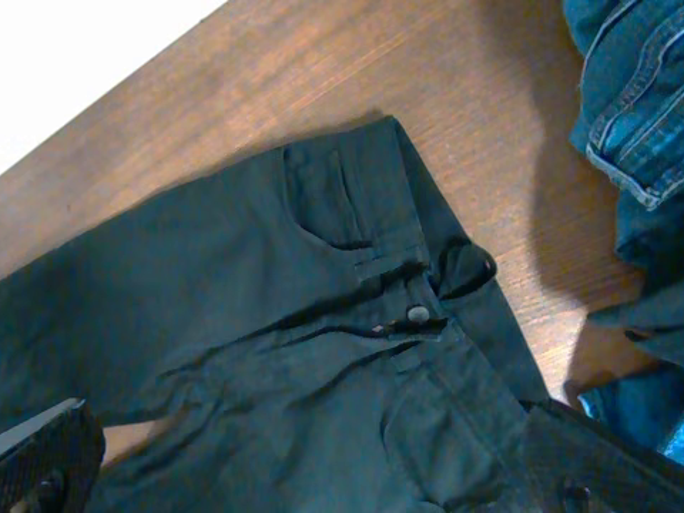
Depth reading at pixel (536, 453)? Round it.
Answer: 4 inches
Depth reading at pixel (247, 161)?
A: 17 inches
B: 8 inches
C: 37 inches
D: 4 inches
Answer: A
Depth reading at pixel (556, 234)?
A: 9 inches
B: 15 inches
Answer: B
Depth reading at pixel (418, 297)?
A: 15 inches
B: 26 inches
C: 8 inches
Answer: A
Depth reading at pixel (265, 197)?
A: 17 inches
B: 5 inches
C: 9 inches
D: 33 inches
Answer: A
